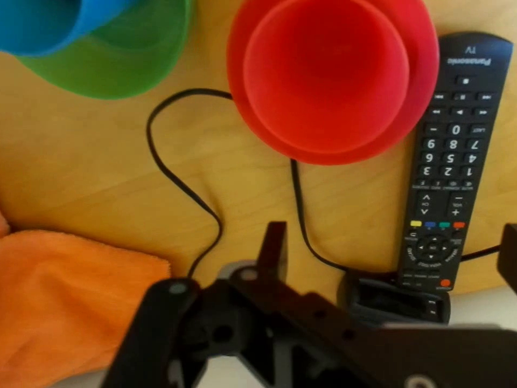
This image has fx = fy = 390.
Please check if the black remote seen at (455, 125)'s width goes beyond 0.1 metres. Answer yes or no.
No
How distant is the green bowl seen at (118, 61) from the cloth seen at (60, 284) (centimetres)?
21.4 centimetres
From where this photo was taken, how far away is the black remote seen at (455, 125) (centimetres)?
26.8 centimetres
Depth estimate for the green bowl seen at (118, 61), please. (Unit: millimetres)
266 millimetres
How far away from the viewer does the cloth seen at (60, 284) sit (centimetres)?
35.4 centimetres
